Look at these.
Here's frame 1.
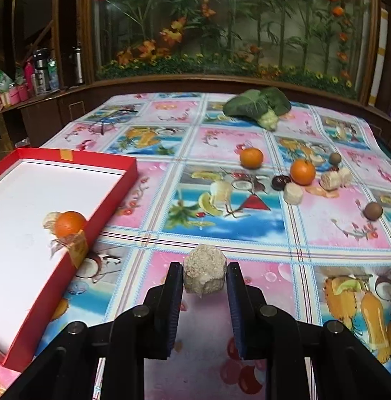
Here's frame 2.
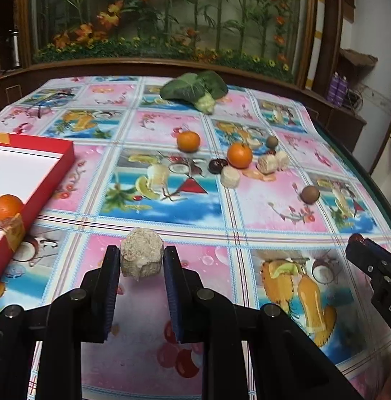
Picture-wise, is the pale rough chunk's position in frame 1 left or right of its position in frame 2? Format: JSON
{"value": "right"}
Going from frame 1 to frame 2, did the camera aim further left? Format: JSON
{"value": "no"}
